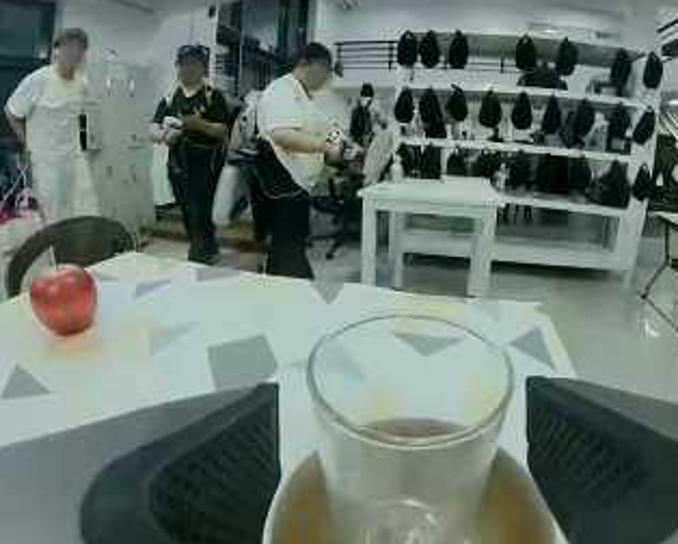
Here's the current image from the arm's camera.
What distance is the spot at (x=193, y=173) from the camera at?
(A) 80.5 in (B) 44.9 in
(A)
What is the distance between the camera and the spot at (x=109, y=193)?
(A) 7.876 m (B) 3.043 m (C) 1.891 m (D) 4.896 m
(B)
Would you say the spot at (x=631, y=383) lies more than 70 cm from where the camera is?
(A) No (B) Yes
(B)
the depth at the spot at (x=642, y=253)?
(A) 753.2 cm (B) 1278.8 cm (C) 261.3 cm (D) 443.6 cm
(C)
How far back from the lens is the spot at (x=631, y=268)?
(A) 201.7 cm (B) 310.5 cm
(A)
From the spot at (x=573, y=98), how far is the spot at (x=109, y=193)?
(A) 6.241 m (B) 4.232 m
(B)
